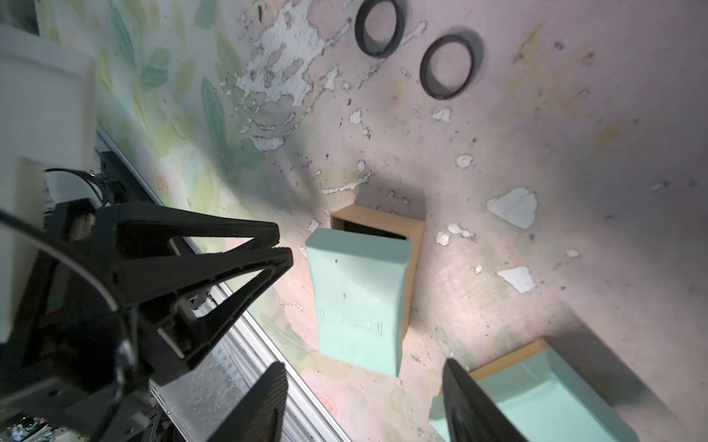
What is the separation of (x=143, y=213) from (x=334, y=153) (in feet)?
0.346

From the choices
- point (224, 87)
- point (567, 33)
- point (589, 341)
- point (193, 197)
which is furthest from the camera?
point (193, 197)

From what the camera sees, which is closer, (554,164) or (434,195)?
(554,164)

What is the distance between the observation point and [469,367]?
159 millimetres

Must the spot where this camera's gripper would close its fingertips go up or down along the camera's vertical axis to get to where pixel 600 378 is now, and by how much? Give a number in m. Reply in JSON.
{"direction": "down", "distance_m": 0.020}

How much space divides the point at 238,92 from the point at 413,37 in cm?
12.9

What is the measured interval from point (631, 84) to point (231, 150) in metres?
0.232

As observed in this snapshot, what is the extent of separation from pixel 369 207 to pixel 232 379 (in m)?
0.321

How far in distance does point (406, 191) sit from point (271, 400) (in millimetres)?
111

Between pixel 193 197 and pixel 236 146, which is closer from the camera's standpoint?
pixel 236 146

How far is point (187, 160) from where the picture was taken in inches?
9.29

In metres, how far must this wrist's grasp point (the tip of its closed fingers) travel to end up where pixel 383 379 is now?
0.123

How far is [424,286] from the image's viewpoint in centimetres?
15.6

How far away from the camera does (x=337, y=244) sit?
123 millimetres

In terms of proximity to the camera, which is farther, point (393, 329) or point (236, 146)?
point (236, 146)

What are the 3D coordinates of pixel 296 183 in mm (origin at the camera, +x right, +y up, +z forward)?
(-44, 31, 181)

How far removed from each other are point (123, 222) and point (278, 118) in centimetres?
10.3

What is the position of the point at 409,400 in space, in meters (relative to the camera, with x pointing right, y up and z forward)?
(0.041, -0.124, 0.193)

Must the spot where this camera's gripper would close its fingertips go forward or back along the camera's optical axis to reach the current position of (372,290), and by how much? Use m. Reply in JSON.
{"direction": "forward", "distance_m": 0.026}

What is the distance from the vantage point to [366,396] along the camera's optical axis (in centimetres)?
21.6

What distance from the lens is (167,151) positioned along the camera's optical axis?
24.7 cm

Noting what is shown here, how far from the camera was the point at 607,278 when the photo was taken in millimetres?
112

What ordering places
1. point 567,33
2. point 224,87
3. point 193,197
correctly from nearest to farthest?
1. point 567,33
2. point 224,87
3. point 193,197

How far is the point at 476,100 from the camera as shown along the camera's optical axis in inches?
4.52

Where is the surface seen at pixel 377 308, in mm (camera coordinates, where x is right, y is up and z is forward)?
(10, -37, 125)

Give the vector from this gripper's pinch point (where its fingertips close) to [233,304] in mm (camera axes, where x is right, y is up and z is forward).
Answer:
(-71, 10, 46)

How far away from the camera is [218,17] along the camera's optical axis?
6.63 inches
